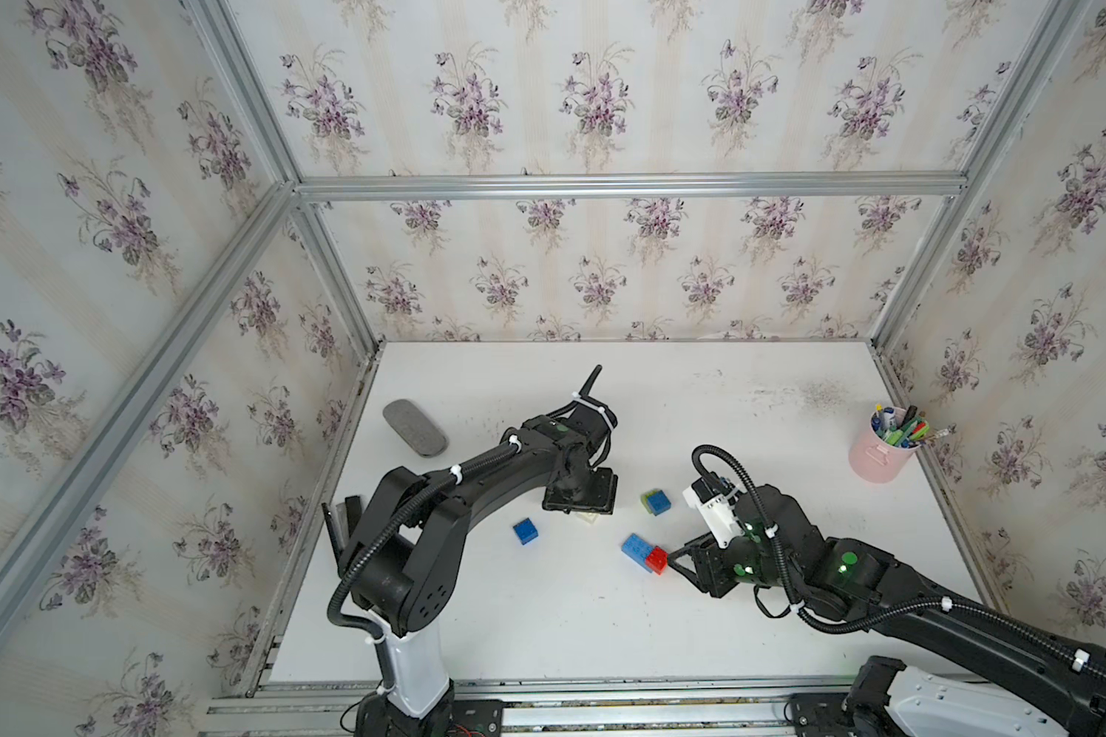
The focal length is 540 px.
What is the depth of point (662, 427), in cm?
108.2
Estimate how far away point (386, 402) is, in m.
1.093
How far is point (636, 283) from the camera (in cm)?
115.3
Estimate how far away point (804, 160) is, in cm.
96.5
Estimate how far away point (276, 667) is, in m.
0.801
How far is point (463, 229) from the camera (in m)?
1.053
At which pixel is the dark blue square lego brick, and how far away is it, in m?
(659, 500), 0.931 m
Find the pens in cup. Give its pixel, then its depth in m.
(893, 424), 0.964 m
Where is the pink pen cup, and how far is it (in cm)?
(873, 460), 94.7 cm
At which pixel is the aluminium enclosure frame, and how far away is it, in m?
(35, 554), 0.504 m
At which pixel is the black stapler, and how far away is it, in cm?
(344, 519), 91.4 cm
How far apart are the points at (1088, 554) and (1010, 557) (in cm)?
14.4
